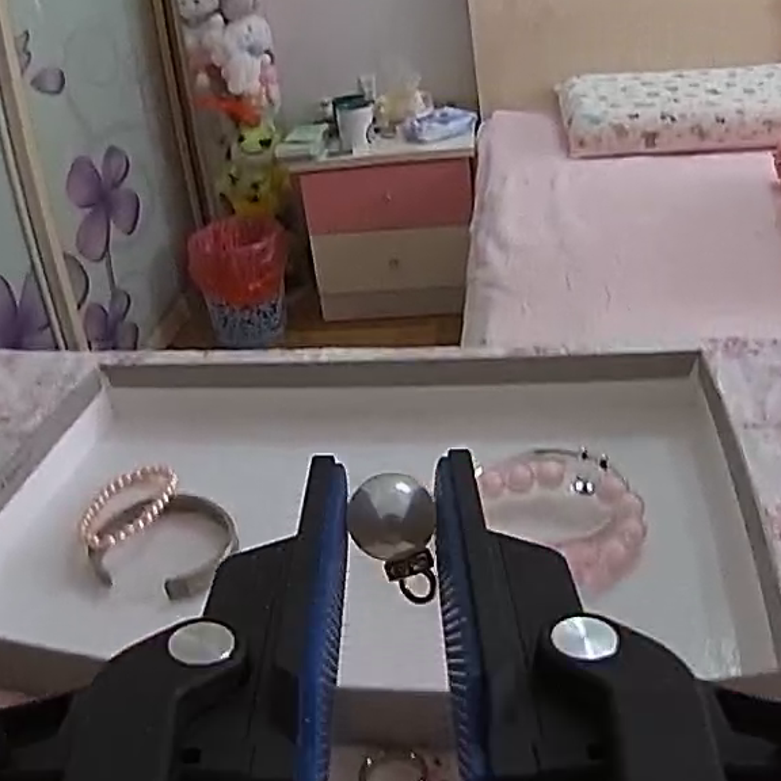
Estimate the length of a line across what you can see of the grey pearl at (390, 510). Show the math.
True size: about 1.3 cm
Edge pixels: (390, 473), (390, 562)
Apparent size = 562 - 473 = 89 px
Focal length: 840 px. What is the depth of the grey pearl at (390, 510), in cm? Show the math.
Depth = focal length * true size / apparent size = 840 * 1.3 / 89 = 12.3 cm
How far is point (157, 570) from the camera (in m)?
0.331
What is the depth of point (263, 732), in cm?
7.0
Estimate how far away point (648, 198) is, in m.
1.542
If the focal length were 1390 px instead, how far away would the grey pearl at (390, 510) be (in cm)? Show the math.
Depth = focal length * true size / apparent size = 1390 * 1.3 / 89 = 20.3 cm
